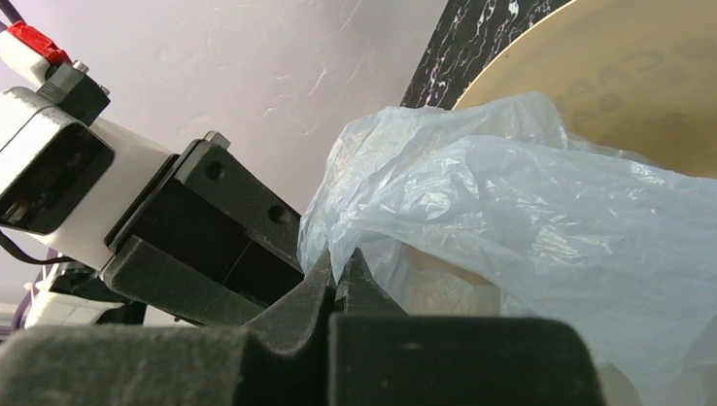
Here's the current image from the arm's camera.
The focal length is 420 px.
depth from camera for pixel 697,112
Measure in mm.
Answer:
about 259 millimeters
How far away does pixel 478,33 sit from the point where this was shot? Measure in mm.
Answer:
about 653 millimeters
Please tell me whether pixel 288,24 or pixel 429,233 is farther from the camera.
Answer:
pixel 288,24
